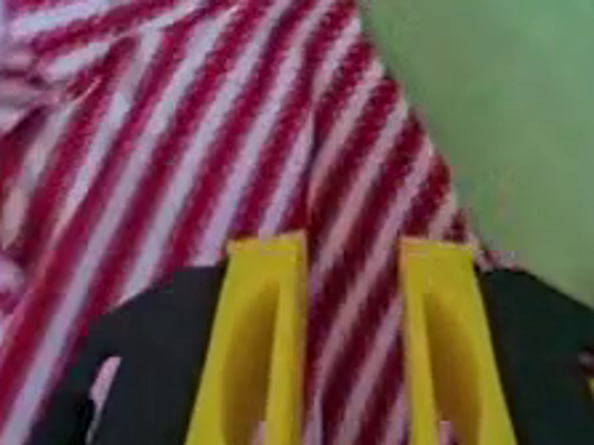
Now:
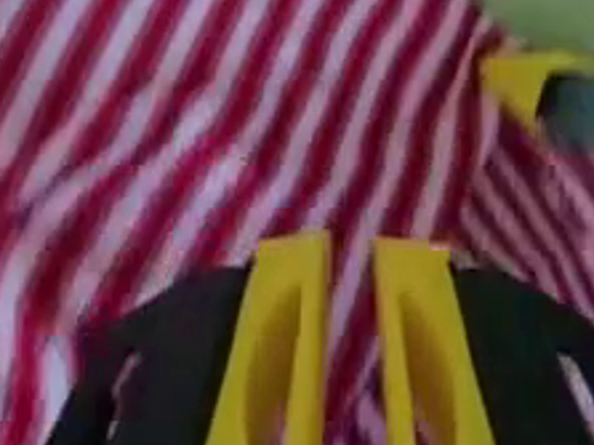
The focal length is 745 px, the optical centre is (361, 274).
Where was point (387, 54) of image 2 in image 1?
hidden
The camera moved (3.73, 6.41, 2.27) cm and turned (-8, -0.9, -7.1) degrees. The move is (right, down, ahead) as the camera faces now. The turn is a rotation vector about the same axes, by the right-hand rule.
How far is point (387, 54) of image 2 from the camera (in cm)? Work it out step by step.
Match in image 1: hidden, so can't triangulate
Depth by eye ≈ 25.6 cm
